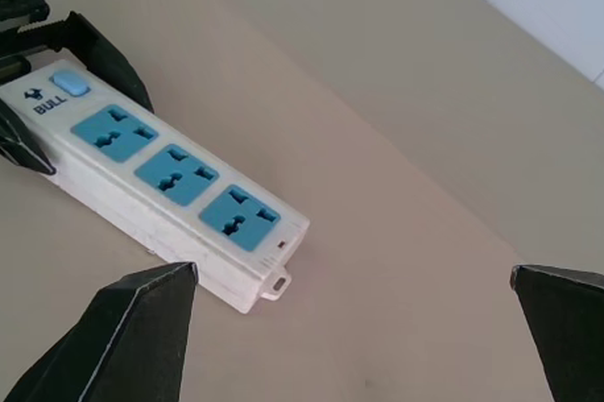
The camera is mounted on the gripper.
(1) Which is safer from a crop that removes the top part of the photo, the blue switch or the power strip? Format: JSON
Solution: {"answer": "the power strip"}
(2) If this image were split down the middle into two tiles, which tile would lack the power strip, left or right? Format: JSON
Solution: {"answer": "right"}
